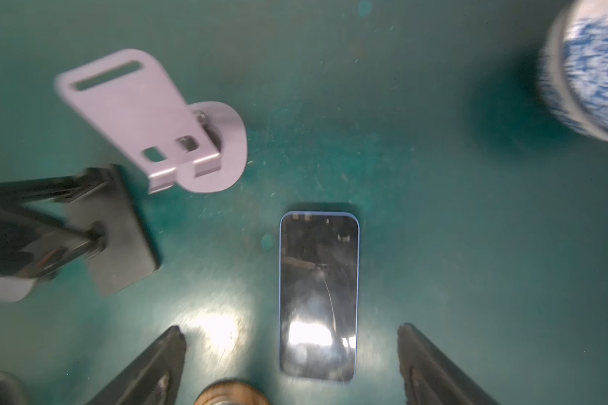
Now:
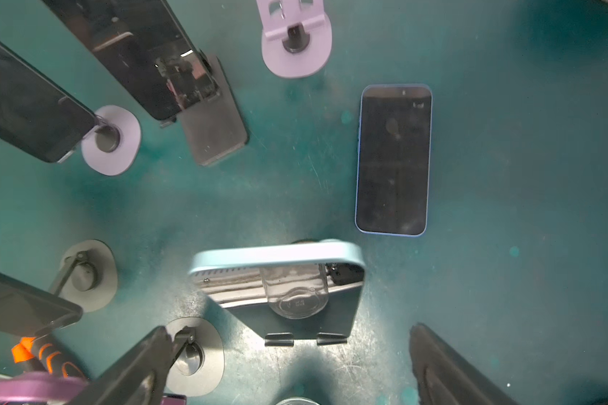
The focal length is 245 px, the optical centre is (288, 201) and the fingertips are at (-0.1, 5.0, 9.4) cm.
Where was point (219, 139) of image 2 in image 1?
[125, 269]
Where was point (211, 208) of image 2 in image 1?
[123, 341]
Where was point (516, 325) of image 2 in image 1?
out of view
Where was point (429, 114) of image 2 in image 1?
[356, 247]
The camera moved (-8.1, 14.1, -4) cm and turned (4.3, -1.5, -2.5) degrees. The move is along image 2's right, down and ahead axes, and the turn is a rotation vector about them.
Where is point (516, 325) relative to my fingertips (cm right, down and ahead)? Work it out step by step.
Match in image 1: out of view, so can't triangulate
Depth by eye ≈ 23.4 cm
Right of the camera ≈ 21.9 cm
Down from the camera ≈ 11.2 cm
Offset = (right, down, depth) - fingertips = (21.9, 11.2, 23.4) - (-0.1, 5.0, 9.4) = (22.0, 6.2, 14.0) cm
Is that point where the fingertips would close? no
